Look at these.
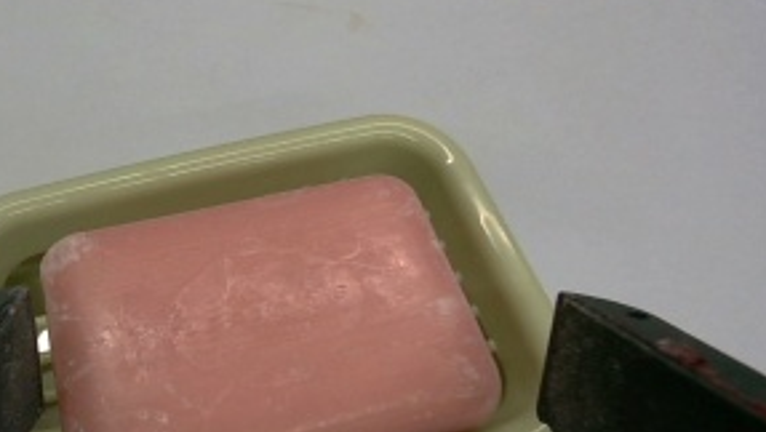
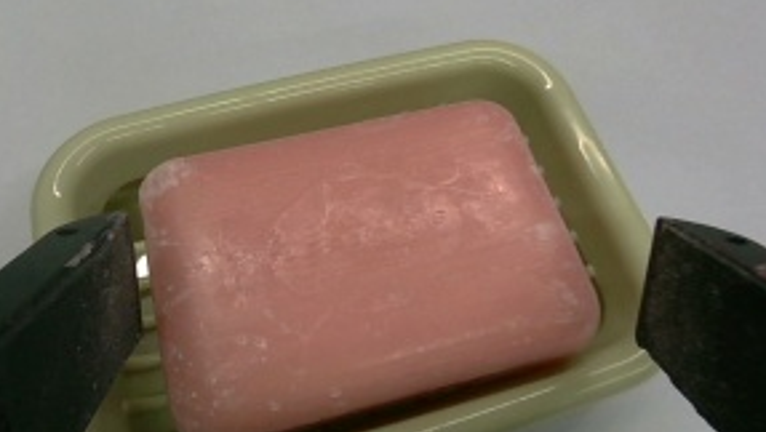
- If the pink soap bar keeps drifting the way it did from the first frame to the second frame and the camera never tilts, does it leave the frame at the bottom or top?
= top
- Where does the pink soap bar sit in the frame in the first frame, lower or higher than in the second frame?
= lower
